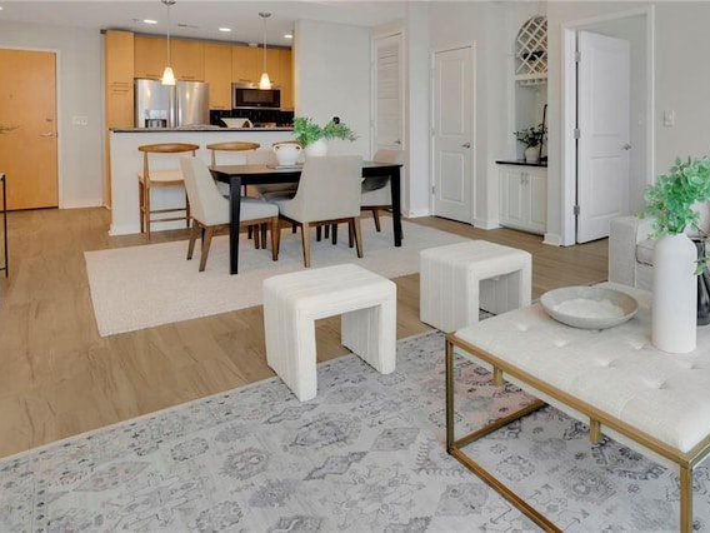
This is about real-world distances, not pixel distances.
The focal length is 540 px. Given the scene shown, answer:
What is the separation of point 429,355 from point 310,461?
98 cm

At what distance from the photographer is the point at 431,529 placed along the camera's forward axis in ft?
4.64

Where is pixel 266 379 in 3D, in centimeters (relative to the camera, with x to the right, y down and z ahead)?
(-38, 48, 231)

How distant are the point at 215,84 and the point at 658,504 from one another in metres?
8.01

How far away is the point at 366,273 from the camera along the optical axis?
2.46 m

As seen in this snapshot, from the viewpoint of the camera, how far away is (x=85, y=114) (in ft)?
24.1

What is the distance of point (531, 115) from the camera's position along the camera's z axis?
600 cm

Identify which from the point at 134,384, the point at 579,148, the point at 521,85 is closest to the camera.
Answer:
the point at 134,384

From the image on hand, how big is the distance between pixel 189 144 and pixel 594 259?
385 centimetres

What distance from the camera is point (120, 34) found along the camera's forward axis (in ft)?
23.2

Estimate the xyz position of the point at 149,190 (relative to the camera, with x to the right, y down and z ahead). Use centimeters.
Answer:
(-208, -77, 543)

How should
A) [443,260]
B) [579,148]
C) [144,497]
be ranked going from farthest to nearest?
[579,148], [443,260], [144,497]

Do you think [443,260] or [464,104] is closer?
[443,260]

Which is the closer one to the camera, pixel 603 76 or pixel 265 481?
pixel 265 481

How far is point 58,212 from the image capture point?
281 inches

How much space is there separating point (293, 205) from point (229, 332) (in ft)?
4.94

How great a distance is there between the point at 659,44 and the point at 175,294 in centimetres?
399

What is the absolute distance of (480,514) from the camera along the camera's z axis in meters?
1.48

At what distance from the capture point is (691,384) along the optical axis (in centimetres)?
141

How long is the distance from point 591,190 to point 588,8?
1533mm

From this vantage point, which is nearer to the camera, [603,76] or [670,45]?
[670,45]

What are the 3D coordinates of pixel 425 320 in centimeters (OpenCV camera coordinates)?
(38, 30, 297)

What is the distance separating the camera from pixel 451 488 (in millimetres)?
1585
